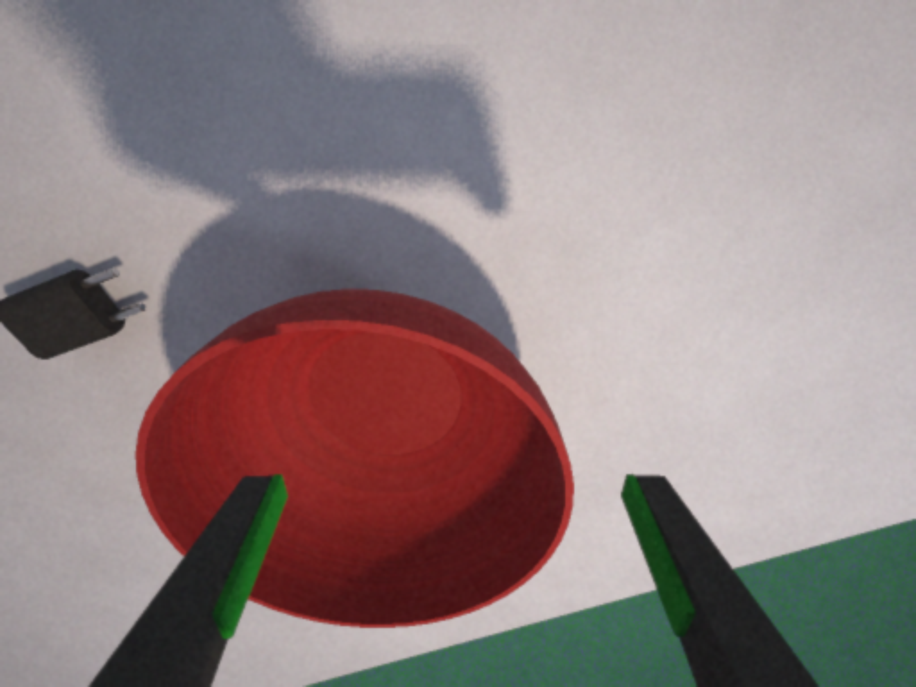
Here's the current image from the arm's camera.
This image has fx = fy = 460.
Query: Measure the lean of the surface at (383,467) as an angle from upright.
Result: 55 deg.
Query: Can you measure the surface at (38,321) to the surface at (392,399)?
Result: 17.1 cm.
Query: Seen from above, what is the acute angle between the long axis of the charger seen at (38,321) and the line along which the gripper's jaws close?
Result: 20 deg.
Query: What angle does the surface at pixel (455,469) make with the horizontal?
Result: 41 deg.
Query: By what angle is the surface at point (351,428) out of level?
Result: 0 deg.
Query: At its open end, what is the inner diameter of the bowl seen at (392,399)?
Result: 16.8 cm.
